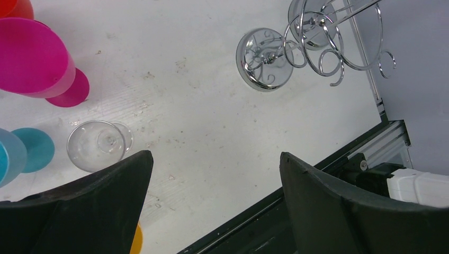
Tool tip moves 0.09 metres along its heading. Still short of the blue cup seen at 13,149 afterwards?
No
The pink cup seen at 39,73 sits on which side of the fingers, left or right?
Left
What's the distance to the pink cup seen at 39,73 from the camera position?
0.25 metres
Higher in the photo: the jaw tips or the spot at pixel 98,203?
The jaw tips
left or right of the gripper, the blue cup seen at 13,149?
Left
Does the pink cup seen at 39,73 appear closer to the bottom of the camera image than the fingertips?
No
